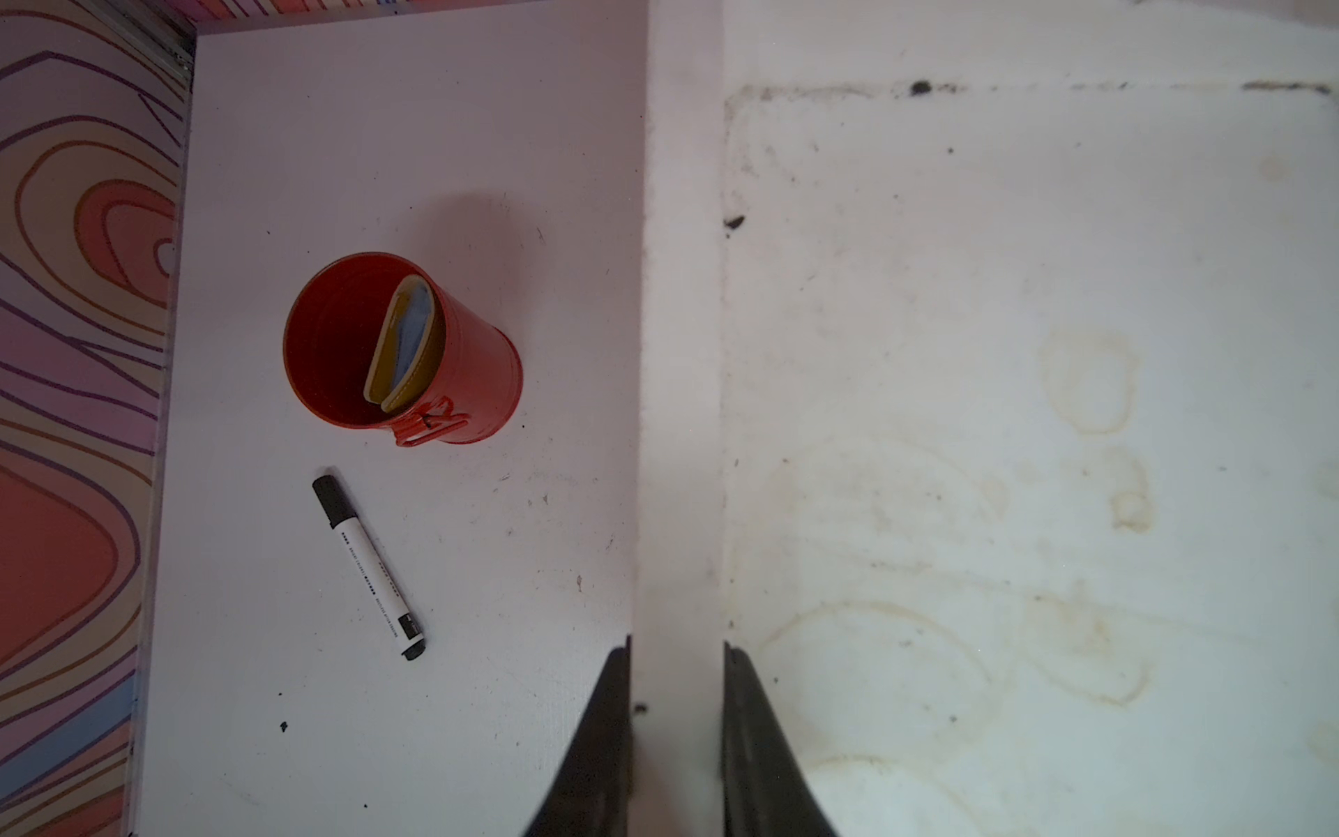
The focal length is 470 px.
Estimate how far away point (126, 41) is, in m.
0.412
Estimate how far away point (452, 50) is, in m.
0.409
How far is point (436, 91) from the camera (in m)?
0.405
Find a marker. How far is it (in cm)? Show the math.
Location: (328, 489)
Opposite edges: (319, 477), (419, 655)
Size in pixels = √((419 - 319)² + (655 - 477)²) = 204 px
Actual size ≈ 14.8 cm
Depth = focal length · actual size / size in pixels = 470 · 14.8 / 204 = 34.1 cm
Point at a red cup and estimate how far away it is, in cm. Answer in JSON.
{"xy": [462, 408], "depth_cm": 29.3}
